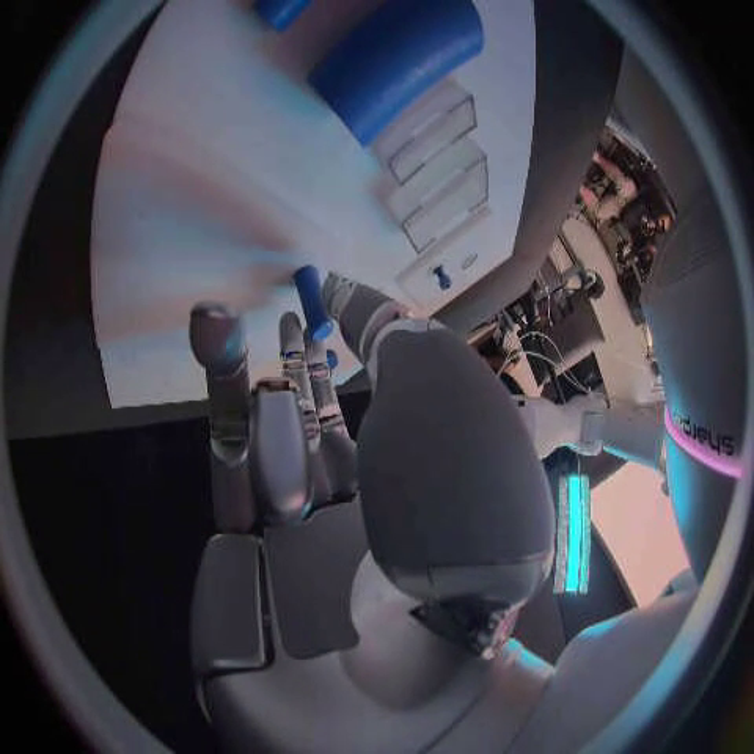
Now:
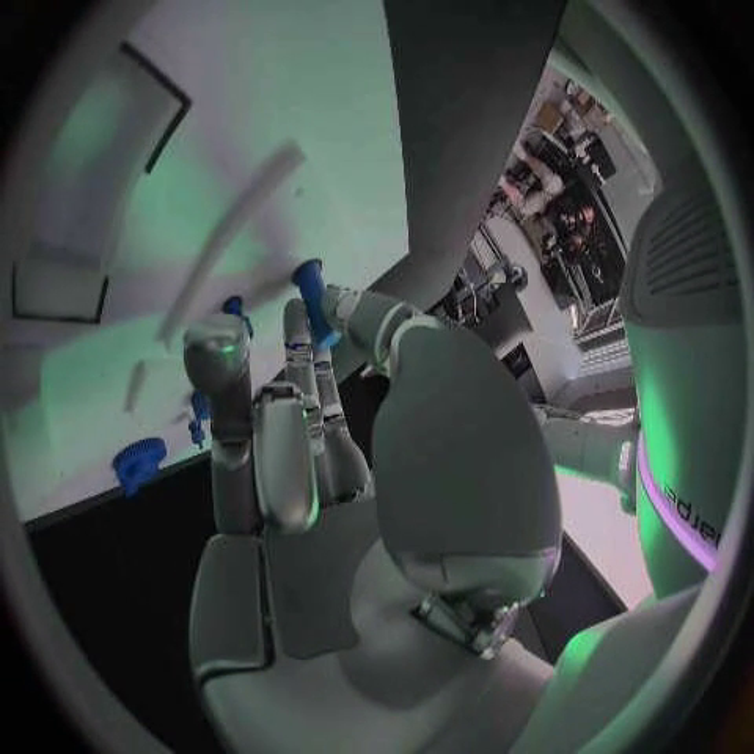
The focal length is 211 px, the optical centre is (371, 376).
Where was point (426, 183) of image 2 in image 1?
[528, 217]
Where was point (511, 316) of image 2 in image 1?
[584, 323]
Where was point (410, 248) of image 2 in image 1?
[512, 254]
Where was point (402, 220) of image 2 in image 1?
[513, 237]
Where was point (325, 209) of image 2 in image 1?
[486, 231]
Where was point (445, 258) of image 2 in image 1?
[530, 261]
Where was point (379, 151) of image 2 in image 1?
[512, 206]
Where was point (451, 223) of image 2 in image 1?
[538, 238]
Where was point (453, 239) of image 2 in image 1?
[537, 248]
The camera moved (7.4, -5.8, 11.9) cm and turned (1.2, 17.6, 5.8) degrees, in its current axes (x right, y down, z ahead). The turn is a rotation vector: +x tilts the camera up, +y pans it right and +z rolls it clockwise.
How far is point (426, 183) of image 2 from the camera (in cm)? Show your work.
Same point in image 1: (528, 217)
Lens distortion: too large to triangulate
Depth by eye ≈ 13.5 cm
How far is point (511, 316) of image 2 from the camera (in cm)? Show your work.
Same point in image 1: (584, 323)
Lens distortion: too large to triangulate
Depth by eye ≈ 126.8 cm
